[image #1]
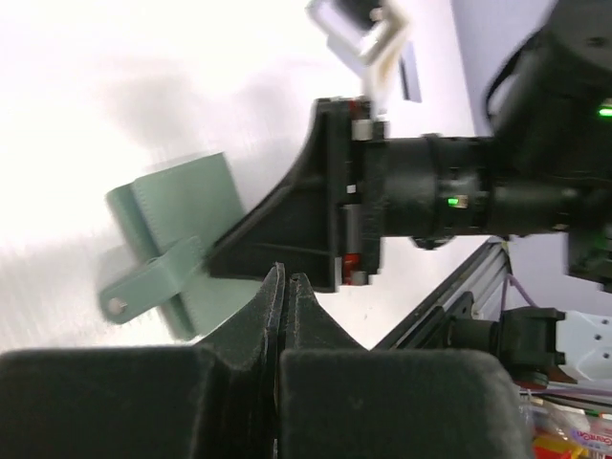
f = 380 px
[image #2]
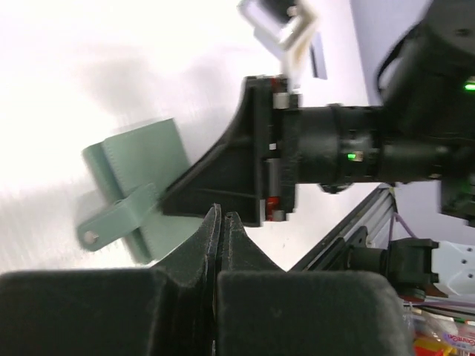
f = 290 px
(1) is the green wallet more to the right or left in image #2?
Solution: left
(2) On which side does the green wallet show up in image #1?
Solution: left
